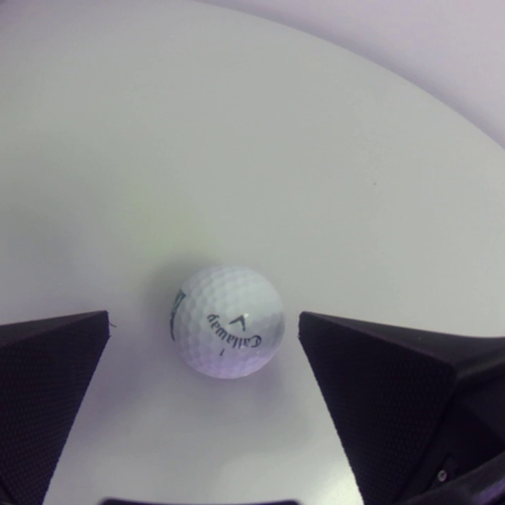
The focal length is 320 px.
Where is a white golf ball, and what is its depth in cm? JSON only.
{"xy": [228, 323], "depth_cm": 10.0}
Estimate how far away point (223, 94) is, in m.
0.217
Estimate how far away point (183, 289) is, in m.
0.114
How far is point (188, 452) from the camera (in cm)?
11.2
